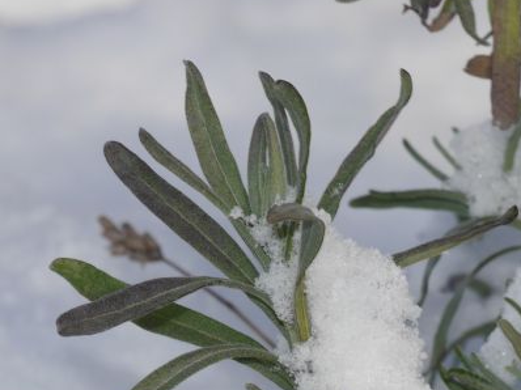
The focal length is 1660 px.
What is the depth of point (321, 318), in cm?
23.1
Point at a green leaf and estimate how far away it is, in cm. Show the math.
Location: (169, 317)
Edge pixels: (54, 262), (292, 382)
Apparent span = √((292 − 54)² + (382 − 262)²) = 267 px
Physical span ≈ 3.7 cm
Distance from the camera = focal length × physical span / apparent span = 1660 × 3.7 / 267 = 23.0 cm
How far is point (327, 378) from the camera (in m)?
0.225
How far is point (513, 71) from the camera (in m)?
0.272
